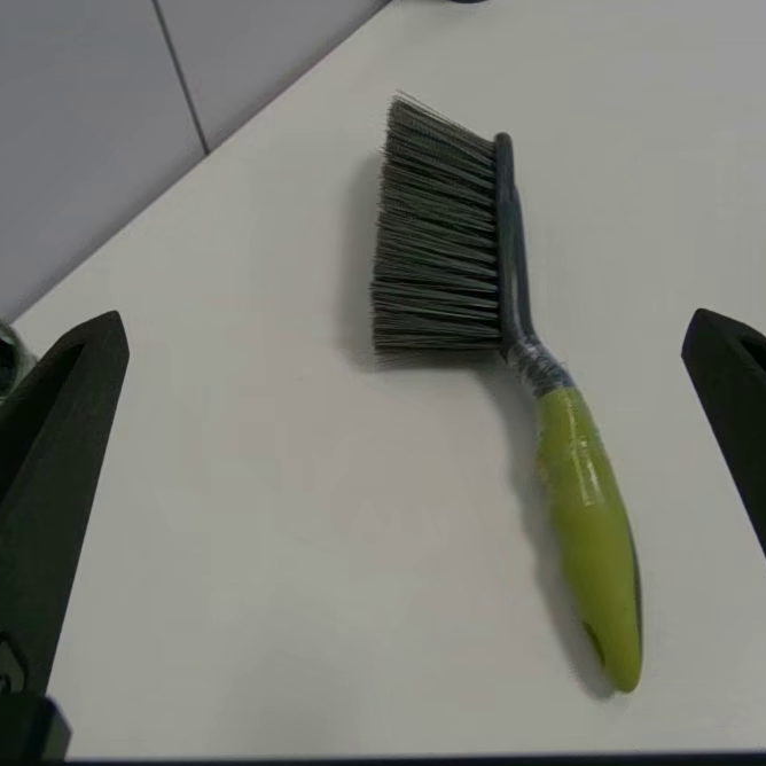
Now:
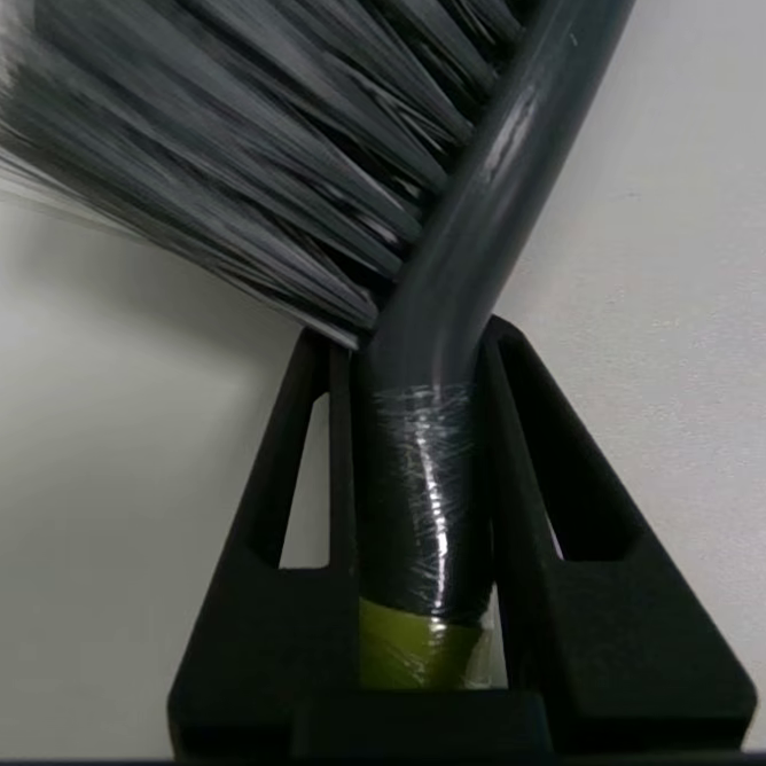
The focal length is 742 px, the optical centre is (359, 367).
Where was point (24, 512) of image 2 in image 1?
[375, 460]
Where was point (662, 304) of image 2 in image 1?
[625, 384]
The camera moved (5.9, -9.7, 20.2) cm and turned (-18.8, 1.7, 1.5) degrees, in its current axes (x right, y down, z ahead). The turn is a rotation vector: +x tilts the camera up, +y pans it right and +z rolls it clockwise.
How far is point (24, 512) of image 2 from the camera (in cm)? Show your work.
In image 1: (375, 460)
Lens distortion: small
With the camera's turn undone = (375, 460) rotated by (18.8, -1.7, -1.5) degrees = (352, 214)
Disparity in x = 352 − 24 = 328 px
Pixels from centre = 352 − 359 = -7 px
Depth = (focal length × move right − pixels from centre × move ahead) ÷ disparity = (742 × 5.9 − (-7) × 20.2) ÷ 328 = (4377.8 − (-141.4)) ÷ 328 = 4519.2 ÷ 328 = 13.8 cm
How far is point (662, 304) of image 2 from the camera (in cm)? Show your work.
In image 1: (625, 384)
Lens distortion: small
With the camera's turn undone = (625, 384) rotated by (18.8, -1.7, -1.5) degrees = (610, 127)
Disparity in y = 127 − 304 = -177 px
Pixels from centre = 127 − 367 = -240 px
Depth = (focal length × move down − pixels from centre × move ahead) ÷ disparity = (742 × (-9.7) − (-240) × 20.2) ÷ (-177) = (-7197.4 − (-4848)) ÷ (-177) = -2349.4 ÷ (-177) = 13.3 cm
